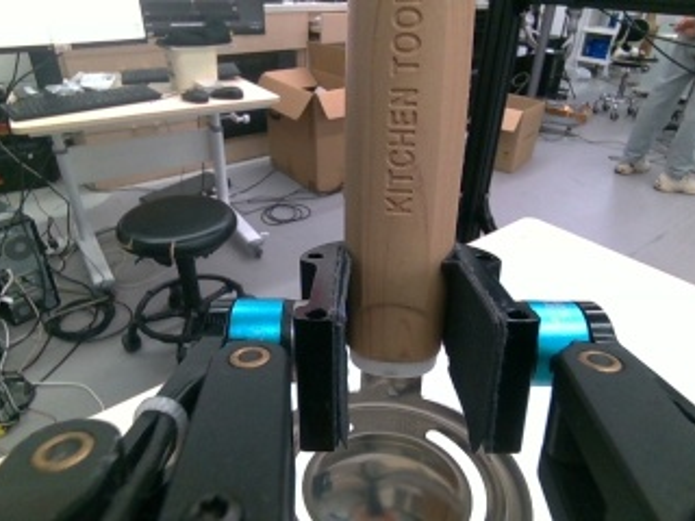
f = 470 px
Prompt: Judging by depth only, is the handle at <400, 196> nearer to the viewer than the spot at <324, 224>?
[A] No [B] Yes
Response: [B]

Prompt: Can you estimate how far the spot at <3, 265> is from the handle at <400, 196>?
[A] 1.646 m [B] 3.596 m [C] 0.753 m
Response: [A]

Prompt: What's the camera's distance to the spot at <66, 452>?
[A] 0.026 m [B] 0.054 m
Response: [B]

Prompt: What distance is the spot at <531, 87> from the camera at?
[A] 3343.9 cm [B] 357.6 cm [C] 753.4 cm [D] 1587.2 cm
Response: [B]

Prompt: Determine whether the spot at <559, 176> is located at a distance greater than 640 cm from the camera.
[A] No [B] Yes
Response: [A]

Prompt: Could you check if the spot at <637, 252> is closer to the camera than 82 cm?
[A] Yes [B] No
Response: [B]

